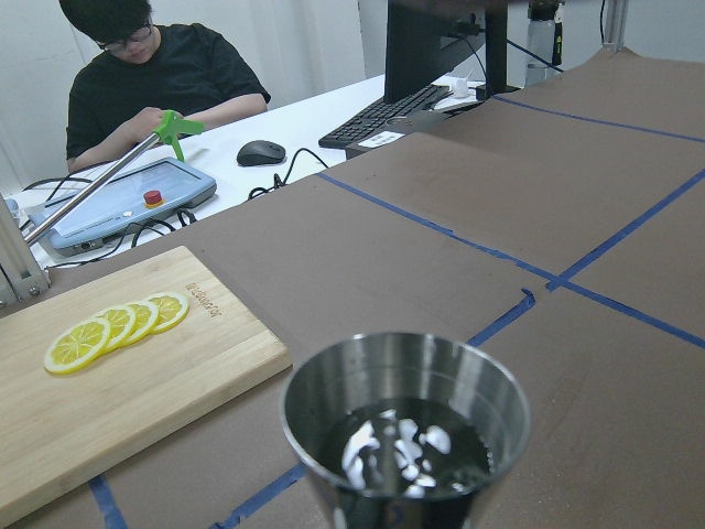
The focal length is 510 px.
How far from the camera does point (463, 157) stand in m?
0.740

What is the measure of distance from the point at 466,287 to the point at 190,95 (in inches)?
48.13

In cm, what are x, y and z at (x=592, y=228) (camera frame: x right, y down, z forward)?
(25.2, -4.1, 54.1)

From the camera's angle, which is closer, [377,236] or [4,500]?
[4,500]

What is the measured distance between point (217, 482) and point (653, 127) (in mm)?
761

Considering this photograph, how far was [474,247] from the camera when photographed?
0.537 m

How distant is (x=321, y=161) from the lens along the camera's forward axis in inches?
41.87

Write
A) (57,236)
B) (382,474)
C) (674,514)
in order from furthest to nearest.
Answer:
(57,236) > (674,514) > (382,474)

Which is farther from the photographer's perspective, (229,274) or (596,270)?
(229,274)

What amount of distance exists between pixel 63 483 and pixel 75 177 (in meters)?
0.927

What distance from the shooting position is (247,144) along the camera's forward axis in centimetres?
109.5

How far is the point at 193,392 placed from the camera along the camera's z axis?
38.2cm

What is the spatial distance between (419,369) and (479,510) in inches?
2.54

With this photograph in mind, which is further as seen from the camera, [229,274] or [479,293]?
[229,274]

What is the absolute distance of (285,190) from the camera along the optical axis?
0.714 m

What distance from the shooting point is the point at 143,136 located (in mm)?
1349

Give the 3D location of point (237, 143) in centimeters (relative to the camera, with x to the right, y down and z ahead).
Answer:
(-27.6, -29.4, 122.1)

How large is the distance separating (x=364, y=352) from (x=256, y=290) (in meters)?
0.312

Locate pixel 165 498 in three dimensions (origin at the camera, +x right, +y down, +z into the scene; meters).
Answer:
(-0.121, 0.149, 0.329)

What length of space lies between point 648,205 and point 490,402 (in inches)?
18.53

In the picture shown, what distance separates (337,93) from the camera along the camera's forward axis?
1493 millimetres

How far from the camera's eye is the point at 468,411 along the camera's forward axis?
211 mm

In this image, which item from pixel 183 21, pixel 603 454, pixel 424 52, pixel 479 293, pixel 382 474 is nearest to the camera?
pixel 382 474
